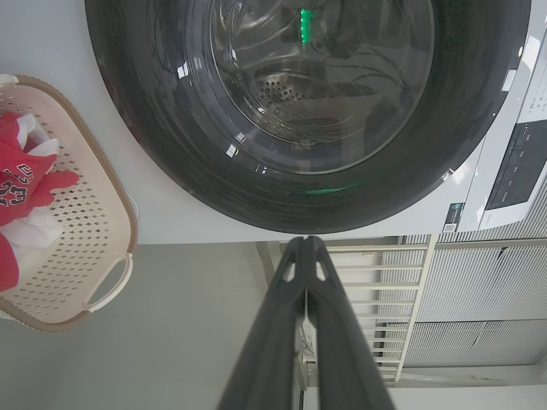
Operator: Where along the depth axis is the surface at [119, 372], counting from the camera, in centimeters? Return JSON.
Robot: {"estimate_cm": 64.1}
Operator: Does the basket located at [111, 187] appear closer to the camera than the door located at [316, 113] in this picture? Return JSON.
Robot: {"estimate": false}
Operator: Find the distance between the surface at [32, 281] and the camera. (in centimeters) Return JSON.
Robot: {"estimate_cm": 41.1}
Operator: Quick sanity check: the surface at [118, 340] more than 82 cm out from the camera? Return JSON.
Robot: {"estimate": false}
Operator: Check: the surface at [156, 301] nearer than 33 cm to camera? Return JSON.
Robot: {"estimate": false}
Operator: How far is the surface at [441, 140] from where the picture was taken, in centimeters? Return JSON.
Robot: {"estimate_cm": 33.1}
